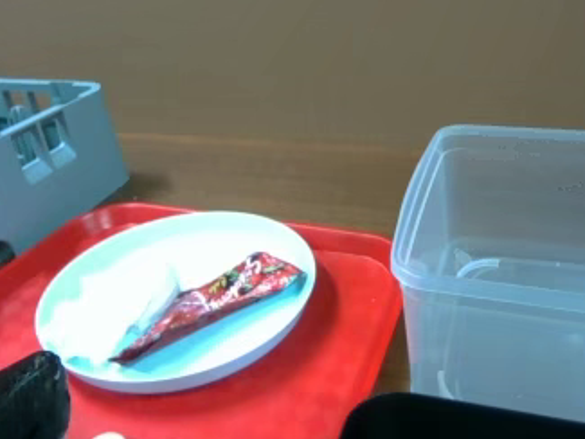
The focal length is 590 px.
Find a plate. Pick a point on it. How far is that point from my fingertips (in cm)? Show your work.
Where the fingertips would meet: pixel (346, 382), depth ≈ 9.5 cm
Plate: pixel (191, 247), depth ≈ 46.3 cm
Forward = object depth - fingertip depth = 46.3 - 9.5 = 36.8 cm
Right of the fingertips ≈ -12.3 cm
Down from the fingertips ≈ 2.8 cm
Distance = √(forward² + right² + down²) = √(36.8² + (-12.3)² + 2.8²) = 38.9 cm
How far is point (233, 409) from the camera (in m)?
0.323
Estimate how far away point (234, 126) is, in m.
0.691
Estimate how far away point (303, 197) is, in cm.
55.3
